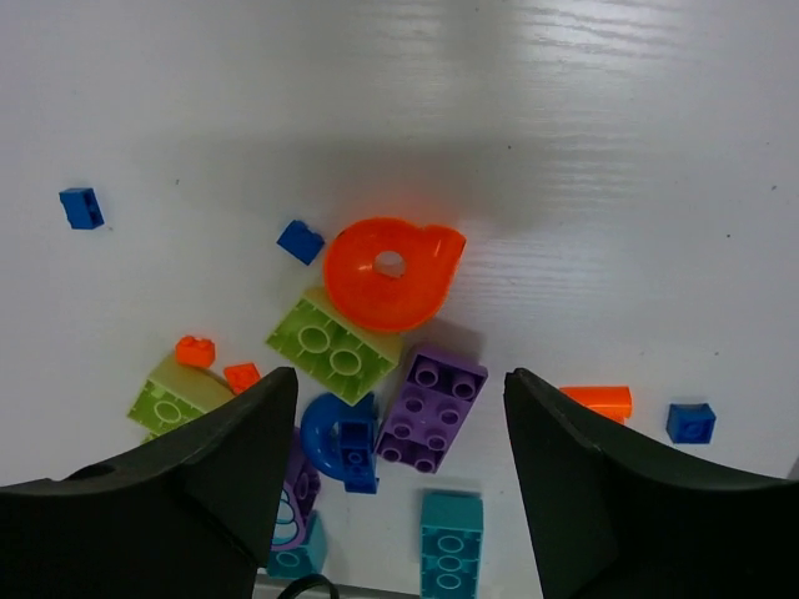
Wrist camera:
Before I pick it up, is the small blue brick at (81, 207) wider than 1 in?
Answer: no
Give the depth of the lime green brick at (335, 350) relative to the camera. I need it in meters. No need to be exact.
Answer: The depth is 0.20 m.
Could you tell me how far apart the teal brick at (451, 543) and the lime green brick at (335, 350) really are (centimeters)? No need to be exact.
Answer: ~13 cm
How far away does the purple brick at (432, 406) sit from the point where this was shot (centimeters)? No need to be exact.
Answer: The camera is 21 cm from the purple brick at (432, 406).
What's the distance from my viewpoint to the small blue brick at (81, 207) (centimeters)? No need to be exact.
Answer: Roughly 20 cm from the viewpoint.
